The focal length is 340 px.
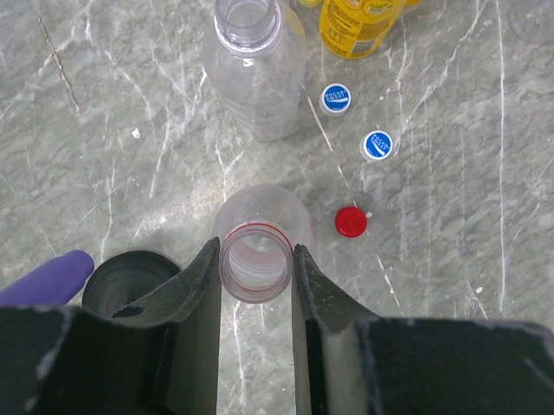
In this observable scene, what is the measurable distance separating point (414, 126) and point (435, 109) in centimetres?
2.8

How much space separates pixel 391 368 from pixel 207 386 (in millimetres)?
80

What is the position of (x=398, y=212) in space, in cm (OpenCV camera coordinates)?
(12.8, 0.3, 35.2)

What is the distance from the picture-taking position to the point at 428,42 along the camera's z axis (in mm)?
344

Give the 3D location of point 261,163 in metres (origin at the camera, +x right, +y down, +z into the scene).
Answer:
(-0.015, -0.048, 0.352)

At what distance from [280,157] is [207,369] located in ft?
0.906

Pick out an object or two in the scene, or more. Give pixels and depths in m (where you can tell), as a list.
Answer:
- clear bottle [254,268]
- red cap [351,223]: 0.342 m

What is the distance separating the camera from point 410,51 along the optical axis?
1.130 feet

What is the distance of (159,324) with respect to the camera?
0.060 meters

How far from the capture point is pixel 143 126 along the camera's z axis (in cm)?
35.3

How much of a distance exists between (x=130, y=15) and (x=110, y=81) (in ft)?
0.232

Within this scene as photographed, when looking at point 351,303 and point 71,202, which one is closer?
point 351,303

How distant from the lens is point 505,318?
0.356m

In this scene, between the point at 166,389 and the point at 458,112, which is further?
the point at 458,112

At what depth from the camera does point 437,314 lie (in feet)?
1.171

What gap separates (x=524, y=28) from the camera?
34.1 cm

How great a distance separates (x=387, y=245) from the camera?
35.4 centimetres
